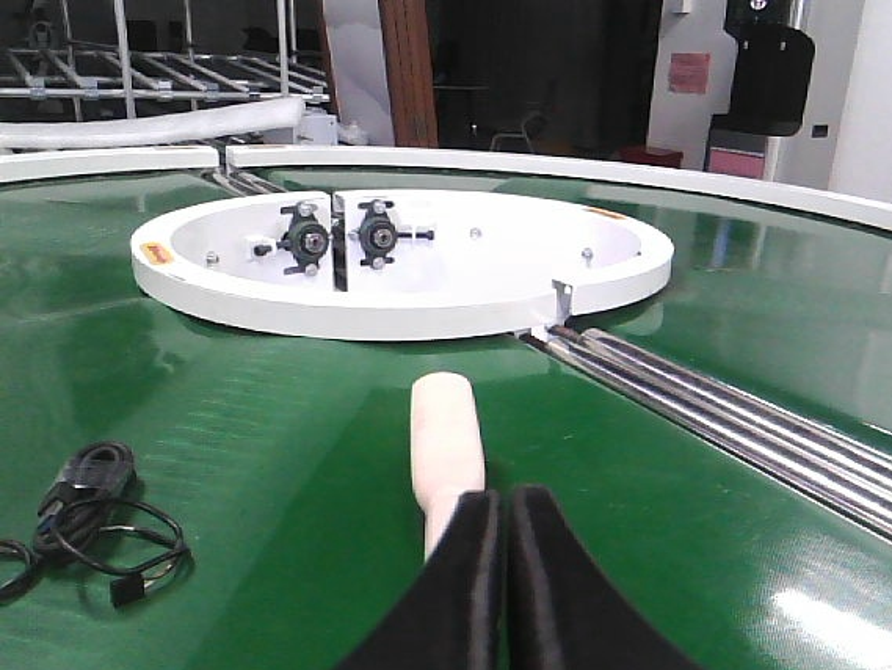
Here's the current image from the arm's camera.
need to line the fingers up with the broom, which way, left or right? Left
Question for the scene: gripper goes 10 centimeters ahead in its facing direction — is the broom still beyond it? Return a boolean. True
